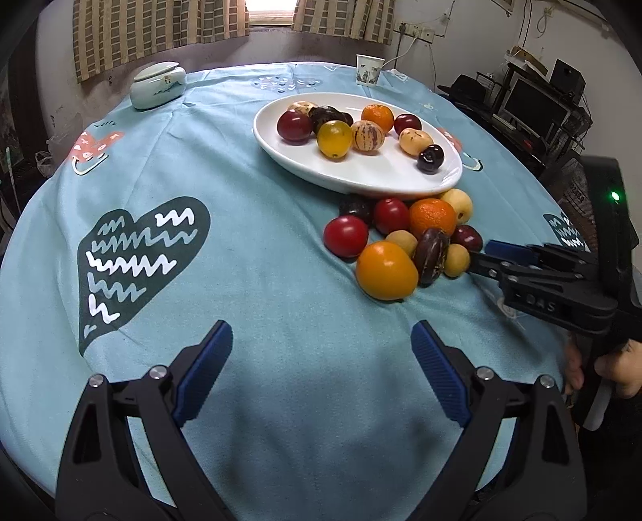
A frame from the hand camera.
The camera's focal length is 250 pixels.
Query: Would the claim 'the dark brown fruit at pixel x=429, y=257 sits to the left of the white jar from the camera's view' be a mistake?
A: yes
B: no
Result: A
Query: Looking from the camera, where would a wedge on the paper cup stop it from drifting sideways into the white jar, right or left?
A: right
B: left
Result: B
Query: For a narrow frame that holds only half the photo, right or left, which half should go in so the dark brown fruit at pixel x=429, y=257 is included?
A: right
B: left
Result: A
